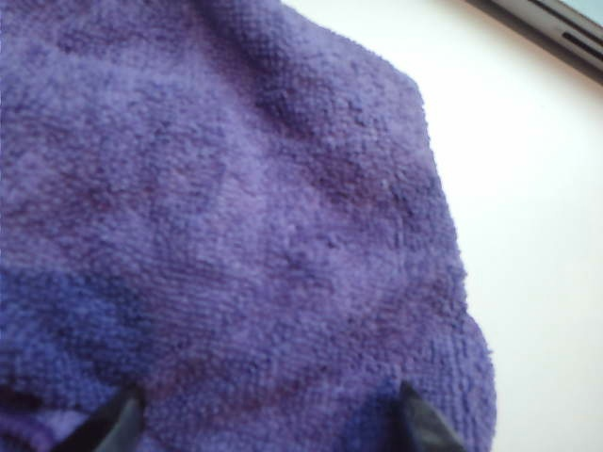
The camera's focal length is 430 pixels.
### Interpolating halfway from the laptop at x=572, y=23 toward the purple rag at x=229, y=235, is the new point to the right or left of where you started?
left

### In a mirror-image copy of this photo, is the purple rag at x=229, y=235 to the right or left of the laptop at x=572, y=23?
right

### If you slide a sheet of paper up over the printed photo from its bottom edge, which of the laptop at x=572, y=23 or the purple rag at x=229, y=235 gets hidden first?
the purple rag

